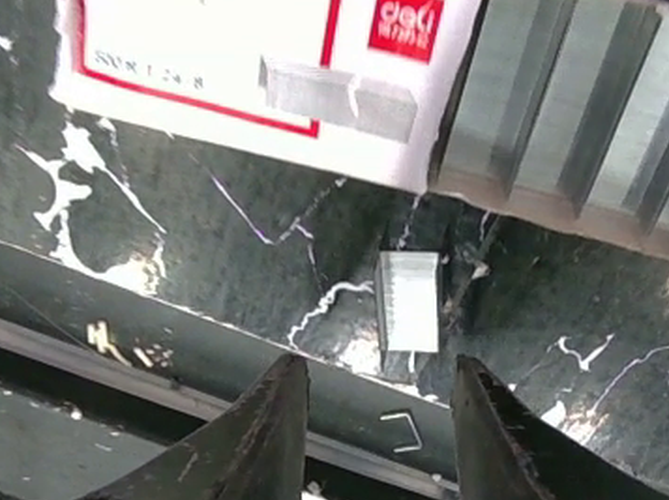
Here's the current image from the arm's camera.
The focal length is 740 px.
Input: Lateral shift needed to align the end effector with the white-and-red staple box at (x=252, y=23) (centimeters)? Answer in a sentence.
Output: Measured left/right from the fingertips, the white-and-red staple box at (x=252, y=23) sits 2.0 cm left.
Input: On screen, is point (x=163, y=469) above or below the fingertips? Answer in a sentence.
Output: Point (x=163, y=469) appears below the fingertips in the image.
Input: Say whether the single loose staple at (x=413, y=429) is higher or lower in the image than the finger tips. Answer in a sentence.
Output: The single loose staple at (x=413, y=429) is lower in the image.
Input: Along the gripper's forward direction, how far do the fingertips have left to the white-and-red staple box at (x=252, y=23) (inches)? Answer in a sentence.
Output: Looking down the gripper's axis, the fingertips are behind the white-and-red staple box at (x=252, y=23) by 0.9 in.
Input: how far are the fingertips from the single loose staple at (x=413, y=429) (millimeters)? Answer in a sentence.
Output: The distance separating the single loose staple at (x=413, y=429) from the fingertips is 50 mm.
